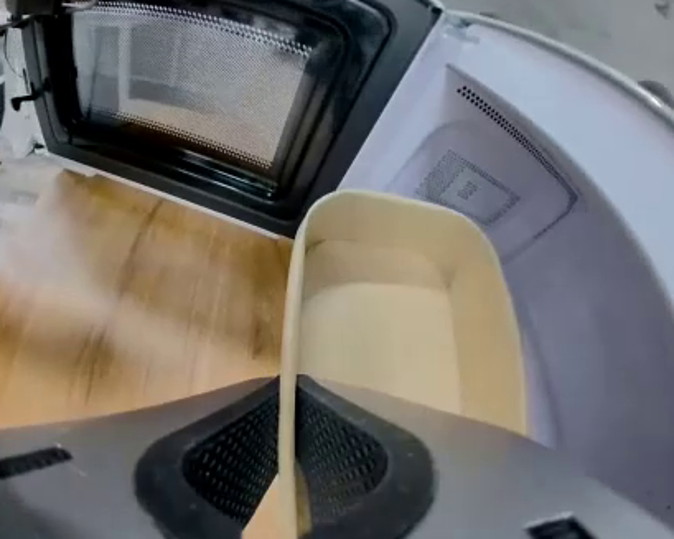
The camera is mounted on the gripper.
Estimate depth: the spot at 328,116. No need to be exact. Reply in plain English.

Looking through the camera, the spot at 328,116 is about 16 centimeters away.

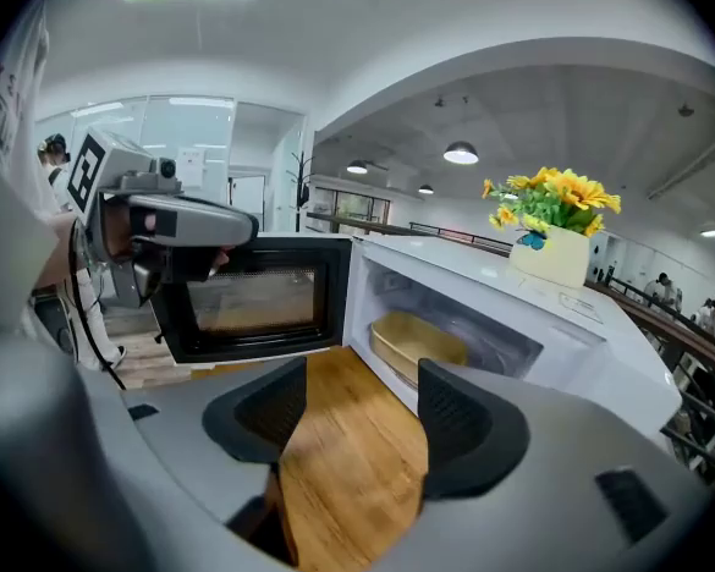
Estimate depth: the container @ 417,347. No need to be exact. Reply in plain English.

Looking through the camera, the container @ 417,347 is about 34 centimeters away.

